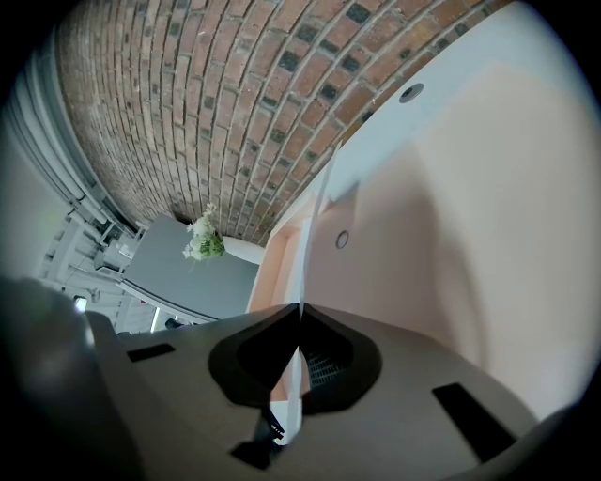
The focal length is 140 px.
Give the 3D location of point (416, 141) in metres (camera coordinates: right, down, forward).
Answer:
(0.151, -0.126, 0.135)

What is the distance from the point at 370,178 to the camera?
199 mm

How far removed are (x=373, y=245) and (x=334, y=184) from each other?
19.8 centimetres

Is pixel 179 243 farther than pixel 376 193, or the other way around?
pixel 179 243

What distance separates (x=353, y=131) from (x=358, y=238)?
32.8 cm

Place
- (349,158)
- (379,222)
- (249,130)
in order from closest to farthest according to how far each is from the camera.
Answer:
(379,222)
(349,158)
(249,130)

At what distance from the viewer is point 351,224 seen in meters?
0.199

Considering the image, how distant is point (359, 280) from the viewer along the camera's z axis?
0.149 m

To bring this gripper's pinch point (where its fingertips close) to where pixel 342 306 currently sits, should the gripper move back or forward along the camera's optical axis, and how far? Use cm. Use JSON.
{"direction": "forward", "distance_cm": 4.9}

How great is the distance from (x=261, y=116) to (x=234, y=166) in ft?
0.747

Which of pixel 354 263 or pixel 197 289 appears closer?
pixel 354 263

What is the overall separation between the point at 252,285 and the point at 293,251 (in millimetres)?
689

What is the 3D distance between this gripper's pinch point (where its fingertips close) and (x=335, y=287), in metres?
0.088

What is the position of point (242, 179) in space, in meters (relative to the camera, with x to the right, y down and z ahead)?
(-0.238, -0.234, 0.534)

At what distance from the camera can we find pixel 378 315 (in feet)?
0.365

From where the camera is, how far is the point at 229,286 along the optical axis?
2.720 ft

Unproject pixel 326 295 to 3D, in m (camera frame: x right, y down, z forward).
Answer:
(0.034, 0.080, 0.185)

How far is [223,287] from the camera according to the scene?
80.3 cm

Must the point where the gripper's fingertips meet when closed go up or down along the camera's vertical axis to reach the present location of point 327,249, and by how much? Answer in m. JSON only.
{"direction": "up", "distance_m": 0.033}

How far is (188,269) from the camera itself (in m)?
0.733

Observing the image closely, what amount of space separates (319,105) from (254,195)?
1.447ft

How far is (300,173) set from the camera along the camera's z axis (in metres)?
0.471

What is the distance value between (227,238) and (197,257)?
0.132 meters

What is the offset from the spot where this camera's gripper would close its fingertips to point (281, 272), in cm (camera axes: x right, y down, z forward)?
(-4.6, 4.1, 26.0)

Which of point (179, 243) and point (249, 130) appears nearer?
point (249, 130)

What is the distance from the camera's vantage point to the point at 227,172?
0.508 meters

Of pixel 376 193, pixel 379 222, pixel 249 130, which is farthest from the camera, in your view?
pixel 249 130
